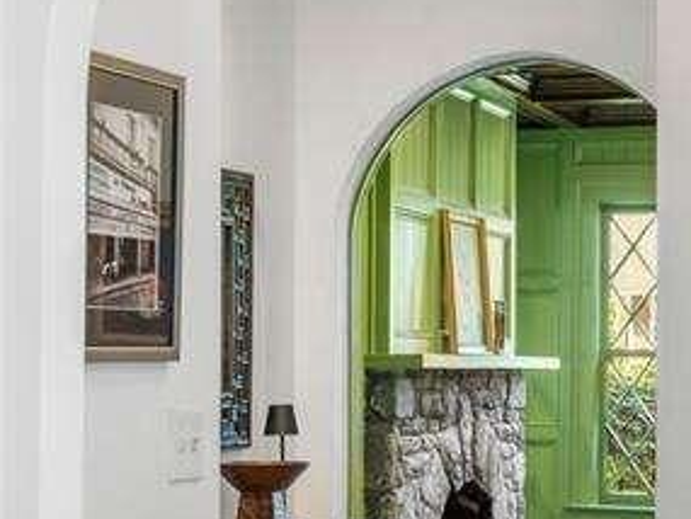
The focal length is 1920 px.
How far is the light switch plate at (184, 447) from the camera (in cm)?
376.6
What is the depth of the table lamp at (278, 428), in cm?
548.8
